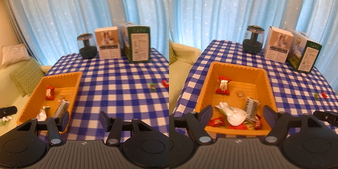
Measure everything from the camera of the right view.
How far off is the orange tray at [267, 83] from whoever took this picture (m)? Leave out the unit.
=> 0.39
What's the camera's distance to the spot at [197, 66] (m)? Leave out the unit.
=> 0.46
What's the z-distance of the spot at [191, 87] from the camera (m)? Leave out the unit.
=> 0.36
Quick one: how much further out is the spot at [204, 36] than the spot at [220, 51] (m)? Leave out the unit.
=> 0.35
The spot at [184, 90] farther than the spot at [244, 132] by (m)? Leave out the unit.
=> 0.11
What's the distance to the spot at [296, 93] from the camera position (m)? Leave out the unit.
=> 0.49
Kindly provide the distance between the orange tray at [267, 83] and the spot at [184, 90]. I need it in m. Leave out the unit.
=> 0.30
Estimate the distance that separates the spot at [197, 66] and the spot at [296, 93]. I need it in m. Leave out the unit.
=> 0.46
